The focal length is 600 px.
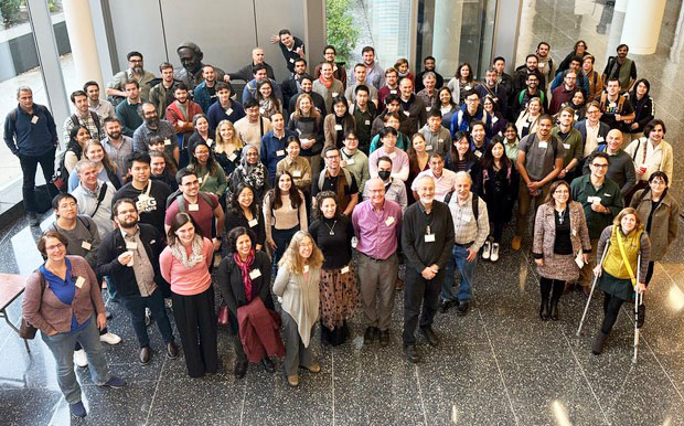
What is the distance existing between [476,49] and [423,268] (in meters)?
7.18

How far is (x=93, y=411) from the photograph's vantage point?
5.16 meters

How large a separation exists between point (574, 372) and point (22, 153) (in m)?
7.07

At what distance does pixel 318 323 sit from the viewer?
6.18 meters

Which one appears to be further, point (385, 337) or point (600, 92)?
point (600, 92)

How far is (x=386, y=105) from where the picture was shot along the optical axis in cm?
777

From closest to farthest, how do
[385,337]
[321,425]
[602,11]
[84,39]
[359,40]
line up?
[321,425]
[385,337]
[84,39]
[359,40]
[602,11]

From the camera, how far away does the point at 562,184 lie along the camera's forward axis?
225 inches

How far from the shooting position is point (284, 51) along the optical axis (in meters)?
10.1

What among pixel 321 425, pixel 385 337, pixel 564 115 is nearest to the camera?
pixel 321 425

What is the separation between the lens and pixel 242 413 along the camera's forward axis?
5125 mm

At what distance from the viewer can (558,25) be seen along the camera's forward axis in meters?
19.4

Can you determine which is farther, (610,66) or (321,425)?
(610,66)

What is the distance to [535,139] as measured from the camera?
279 inches

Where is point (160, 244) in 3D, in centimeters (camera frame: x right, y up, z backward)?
(-165, -29, -550)

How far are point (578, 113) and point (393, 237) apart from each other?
13.9 feet

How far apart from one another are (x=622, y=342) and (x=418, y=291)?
2142 millimetres

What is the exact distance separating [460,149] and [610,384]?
2.80m

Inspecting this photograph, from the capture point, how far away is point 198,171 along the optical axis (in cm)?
654

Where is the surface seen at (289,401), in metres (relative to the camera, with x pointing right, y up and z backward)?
(-0.46, -1.64, -5.25)

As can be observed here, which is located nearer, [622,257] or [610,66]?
[622,257]

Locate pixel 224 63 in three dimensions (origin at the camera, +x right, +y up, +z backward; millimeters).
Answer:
(-2150, 2735, -11039)

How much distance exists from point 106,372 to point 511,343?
12.4 ft
